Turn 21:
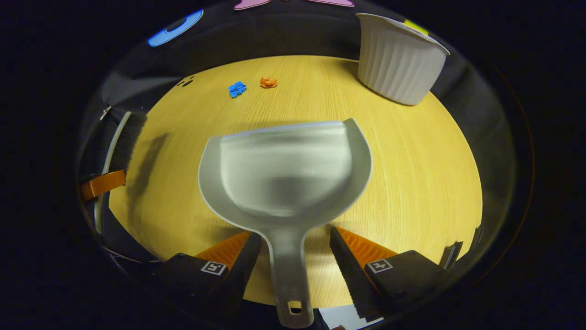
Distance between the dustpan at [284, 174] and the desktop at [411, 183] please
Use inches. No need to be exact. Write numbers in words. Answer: Seven inches
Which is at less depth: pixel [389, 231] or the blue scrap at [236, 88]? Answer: Pixel [389, 231]
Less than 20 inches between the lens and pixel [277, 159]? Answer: Yes
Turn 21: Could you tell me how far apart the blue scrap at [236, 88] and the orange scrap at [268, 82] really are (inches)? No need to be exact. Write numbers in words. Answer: Three inches
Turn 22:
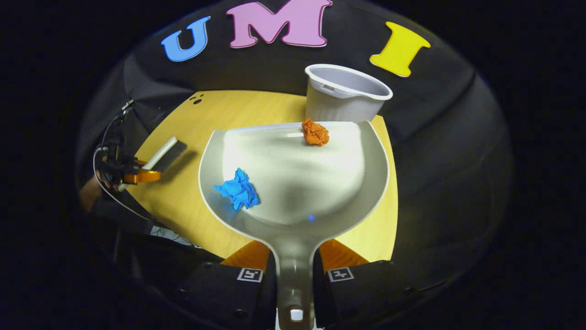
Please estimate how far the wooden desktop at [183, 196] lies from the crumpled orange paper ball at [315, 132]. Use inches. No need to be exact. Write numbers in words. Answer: Thirteen inches
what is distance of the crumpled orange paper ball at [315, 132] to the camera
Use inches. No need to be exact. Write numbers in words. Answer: Seven inches
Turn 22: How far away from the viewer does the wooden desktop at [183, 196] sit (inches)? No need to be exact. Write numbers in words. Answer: Eleven inches
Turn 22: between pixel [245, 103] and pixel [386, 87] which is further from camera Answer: Pixel [245, 103]
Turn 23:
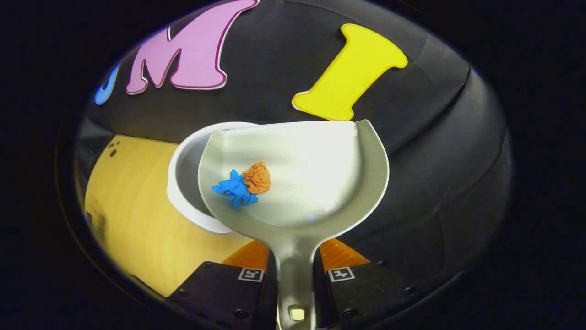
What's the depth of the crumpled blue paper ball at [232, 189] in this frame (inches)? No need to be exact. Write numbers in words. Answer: Six inches
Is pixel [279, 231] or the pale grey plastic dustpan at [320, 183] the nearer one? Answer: Pixel [279, 231]
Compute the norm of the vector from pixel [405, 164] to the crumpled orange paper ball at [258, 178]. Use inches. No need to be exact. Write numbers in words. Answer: Nineteen inches
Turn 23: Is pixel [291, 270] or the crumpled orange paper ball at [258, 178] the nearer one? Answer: Pixel [291, 270]
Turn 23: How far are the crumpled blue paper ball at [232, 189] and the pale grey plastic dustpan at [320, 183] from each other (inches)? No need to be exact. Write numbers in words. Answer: Four inches
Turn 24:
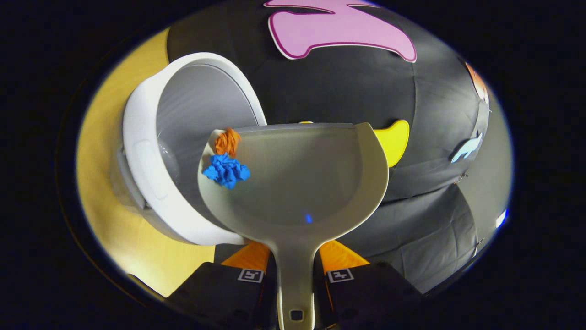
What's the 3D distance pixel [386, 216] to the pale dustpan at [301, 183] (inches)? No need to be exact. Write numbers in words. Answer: Twenty-four inches
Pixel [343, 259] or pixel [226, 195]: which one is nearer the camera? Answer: Pixel [343, 259]
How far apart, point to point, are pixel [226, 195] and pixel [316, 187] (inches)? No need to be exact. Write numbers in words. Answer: Four inches
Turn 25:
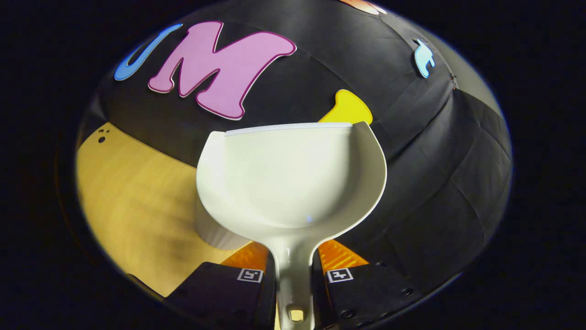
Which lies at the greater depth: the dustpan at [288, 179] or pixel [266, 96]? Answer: Pixel [266, 96]
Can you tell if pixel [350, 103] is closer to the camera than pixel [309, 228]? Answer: No
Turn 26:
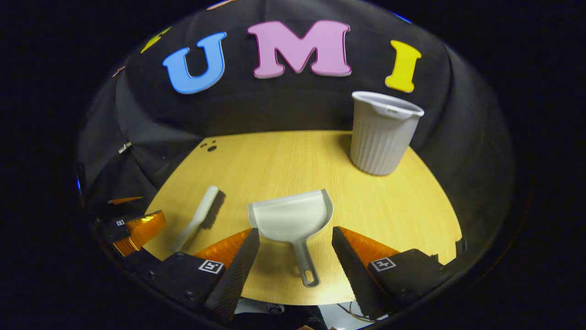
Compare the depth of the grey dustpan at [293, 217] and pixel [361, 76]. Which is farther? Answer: Pixel [361, 76]
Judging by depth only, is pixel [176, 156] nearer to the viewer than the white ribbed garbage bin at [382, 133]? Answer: No
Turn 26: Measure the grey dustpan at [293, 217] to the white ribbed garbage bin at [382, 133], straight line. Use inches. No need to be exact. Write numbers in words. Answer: Twelve inches
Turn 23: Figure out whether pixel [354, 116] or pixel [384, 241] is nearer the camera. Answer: Pixel [354, 116]
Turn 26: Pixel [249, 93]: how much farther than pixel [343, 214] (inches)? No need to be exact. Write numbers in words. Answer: Six inches
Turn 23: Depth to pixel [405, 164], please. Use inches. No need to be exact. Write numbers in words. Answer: Sixteen inches
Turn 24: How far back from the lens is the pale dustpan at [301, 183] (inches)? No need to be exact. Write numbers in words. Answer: Six inches
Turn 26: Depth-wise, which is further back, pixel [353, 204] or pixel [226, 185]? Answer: Pixel [226, 185]
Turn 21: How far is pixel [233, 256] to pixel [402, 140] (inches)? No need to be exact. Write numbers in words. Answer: Eleven inches
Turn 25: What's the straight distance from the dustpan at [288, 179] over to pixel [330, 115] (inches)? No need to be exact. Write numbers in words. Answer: Thirteen inches
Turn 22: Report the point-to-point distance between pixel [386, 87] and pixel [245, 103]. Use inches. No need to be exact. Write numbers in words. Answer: Eighteen inches
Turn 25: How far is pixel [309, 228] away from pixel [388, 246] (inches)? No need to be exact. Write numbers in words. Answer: Twenty-eight inches
